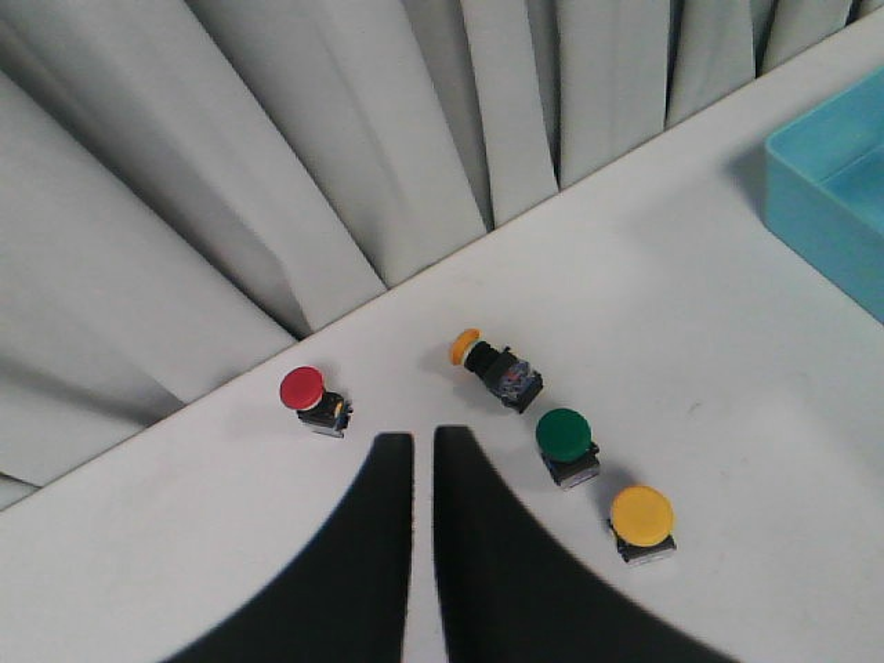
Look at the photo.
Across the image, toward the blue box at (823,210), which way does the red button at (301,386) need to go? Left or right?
right
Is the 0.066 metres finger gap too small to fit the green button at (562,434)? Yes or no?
no
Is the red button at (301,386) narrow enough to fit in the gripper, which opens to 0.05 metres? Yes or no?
yes
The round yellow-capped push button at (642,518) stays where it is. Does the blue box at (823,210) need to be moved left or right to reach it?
left
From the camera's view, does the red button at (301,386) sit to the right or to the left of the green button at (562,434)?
left
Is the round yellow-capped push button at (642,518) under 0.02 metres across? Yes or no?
no
